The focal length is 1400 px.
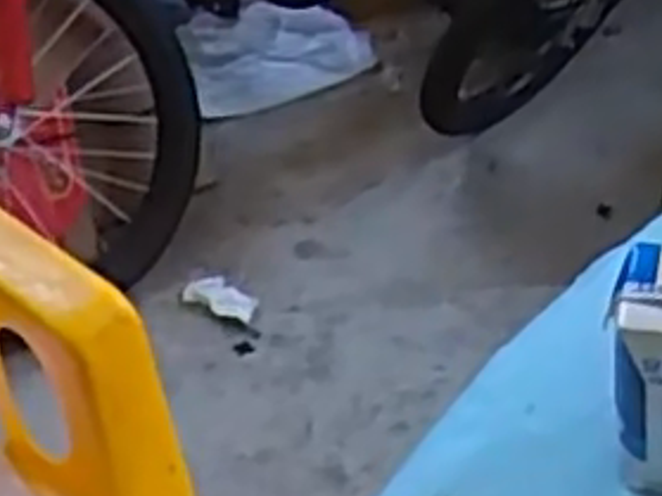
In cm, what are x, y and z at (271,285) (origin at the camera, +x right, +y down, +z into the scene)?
(-7.6, 4.9, 184.8)

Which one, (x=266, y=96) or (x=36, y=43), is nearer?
(x=36, y=43)

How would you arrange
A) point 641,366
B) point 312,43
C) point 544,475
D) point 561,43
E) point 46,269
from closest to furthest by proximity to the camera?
point 641,366 < point 544,475 < point 46,269 < point 561,43 < point 312,43

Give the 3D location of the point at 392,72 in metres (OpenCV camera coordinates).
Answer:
(0.094, -0.269, 2.130)

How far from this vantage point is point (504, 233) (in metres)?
1.78

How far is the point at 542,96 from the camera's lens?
2038 millimetres

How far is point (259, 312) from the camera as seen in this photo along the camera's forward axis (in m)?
1.81

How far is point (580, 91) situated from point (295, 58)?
0.45 metres

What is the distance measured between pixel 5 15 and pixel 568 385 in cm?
130.9

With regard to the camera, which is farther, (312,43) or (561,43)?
(312,43)

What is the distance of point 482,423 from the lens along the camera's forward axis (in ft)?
1.94

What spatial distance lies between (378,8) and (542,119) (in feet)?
1.12

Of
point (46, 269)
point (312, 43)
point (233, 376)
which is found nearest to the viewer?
point (46, 269)

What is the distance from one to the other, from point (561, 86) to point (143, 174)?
2.110 feet

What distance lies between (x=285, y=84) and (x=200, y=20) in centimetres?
16.3

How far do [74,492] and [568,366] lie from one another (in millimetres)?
599

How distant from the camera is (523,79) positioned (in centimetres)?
200.5

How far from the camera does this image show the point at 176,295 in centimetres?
185.7

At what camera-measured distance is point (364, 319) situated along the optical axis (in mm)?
1788

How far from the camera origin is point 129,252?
189.5cm

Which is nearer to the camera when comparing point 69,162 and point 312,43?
point 69,162

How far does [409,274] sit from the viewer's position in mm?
1799

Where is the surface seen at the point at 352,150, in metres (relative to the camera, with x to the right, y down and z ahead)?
(0.031, -0.140, 2.018)
